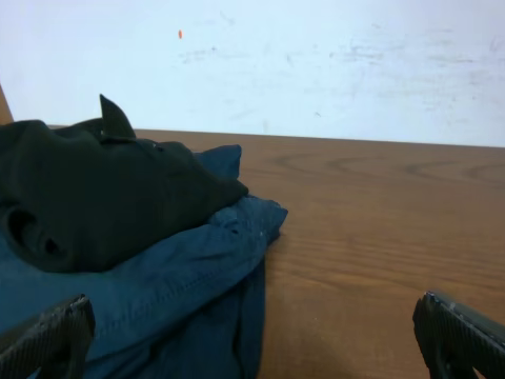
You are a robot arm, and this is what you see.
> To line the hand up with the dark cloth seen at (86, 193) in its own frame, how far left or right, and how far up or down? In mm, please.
Left 107 mm; down 24 mm
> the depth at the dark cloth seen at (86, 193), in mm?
215 mm
